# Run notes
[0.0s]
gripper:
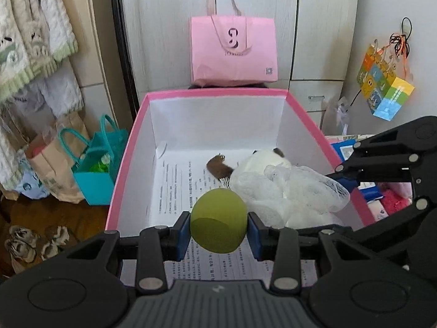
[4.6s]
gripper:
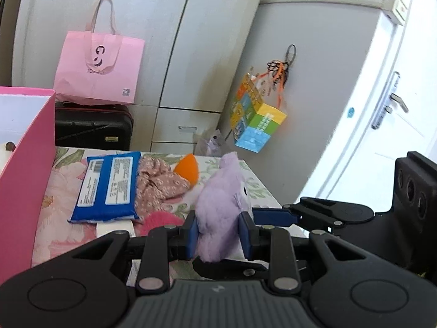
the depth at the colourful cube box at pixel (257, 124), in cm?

77.9

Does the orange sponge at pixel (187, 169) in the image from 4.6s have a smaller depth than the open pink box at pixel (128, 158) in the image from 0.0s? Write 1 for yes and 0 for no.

0

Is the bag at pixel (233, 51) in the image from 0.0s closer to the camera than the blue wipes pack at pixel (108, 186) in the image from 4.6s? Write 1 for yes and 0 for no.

0

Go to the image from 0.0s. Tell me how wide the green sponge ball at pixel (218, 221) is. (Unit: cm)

3.3

